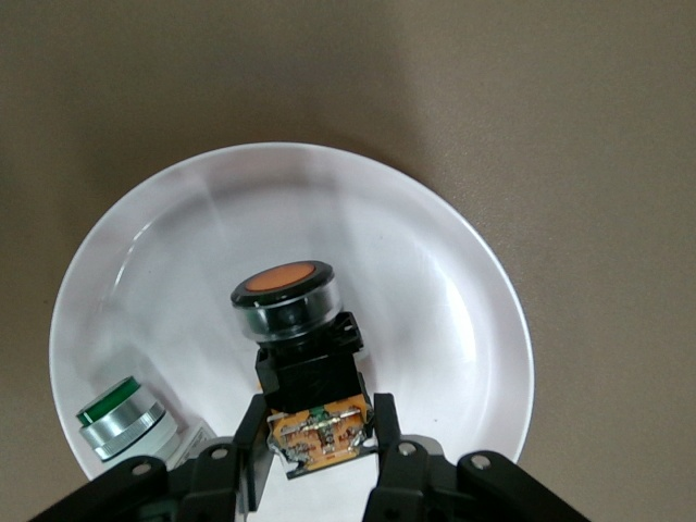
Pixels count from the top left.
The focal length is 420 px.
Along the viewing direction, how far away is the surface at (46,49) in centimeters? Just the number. 15.6
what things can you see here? a white plate, an orange-topped push button, a green-topped push button, black gripper fingers
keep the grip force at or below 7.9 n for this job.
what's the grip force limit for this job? 7.9 n
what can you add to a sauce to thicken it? a cornstarch slurry
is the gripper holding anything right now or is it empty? it looks like it's holding the part with the orange top between its fingers.
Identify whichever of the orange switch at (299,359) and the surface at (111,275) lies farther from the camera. surface at (111,275)
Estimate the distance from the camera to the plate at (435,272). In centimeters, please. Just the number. 16.5
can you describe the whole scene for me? a round white plate sits on a plain brownish surface. two push-button parts are on or above it, one with an orange top and a black body, the other with a green top and a silver ring. black gripper fingers reach in from the bottom, around the orange one.
